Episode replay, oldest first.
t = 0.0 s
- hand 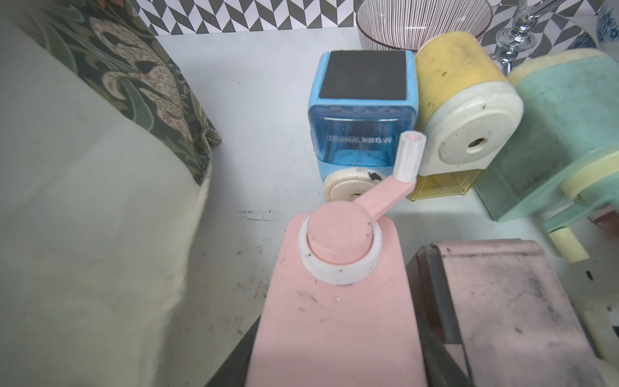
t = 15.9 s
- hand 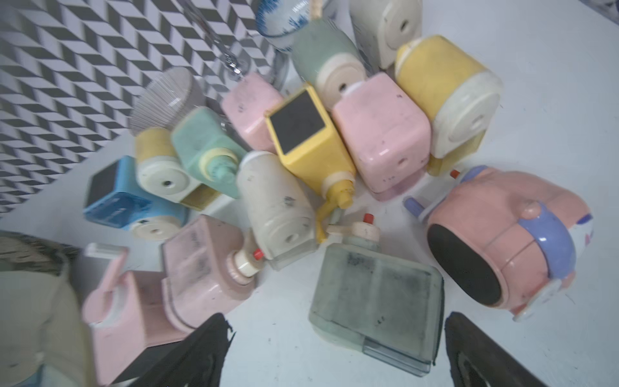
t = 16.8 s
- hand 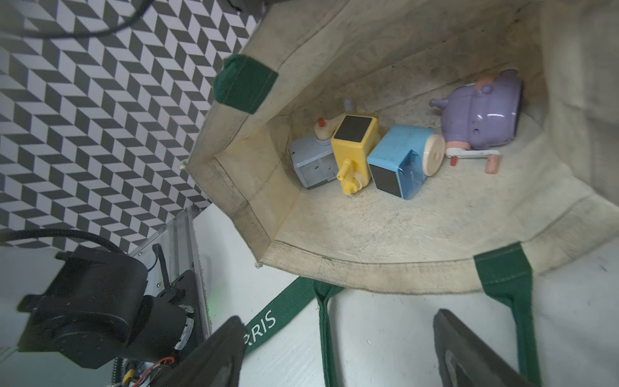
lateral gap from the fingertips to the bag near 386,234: 7.4 cm right
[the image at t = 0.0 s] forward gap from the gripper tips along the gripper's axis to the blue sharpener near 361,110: 5.8 cm
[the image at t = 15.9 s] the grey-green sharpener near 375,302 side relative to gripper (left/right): right
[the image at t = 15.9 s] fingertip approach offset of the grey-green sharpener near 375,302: 3.4 cm
